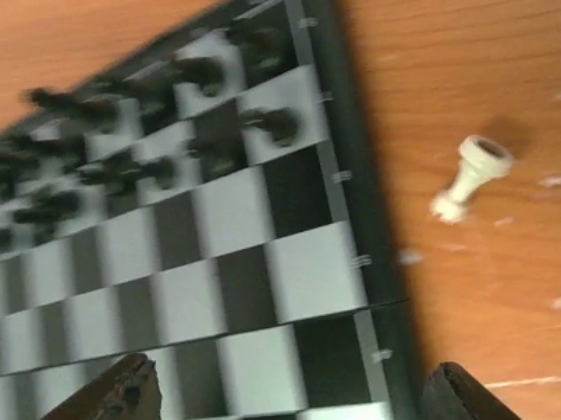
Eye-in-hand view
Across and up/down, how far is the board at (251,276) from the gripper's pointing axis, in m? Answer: Move 0.018m to the left and 0.056m down.
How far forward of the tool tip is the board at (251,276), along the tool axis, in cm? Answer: Roughly 10.8cm.
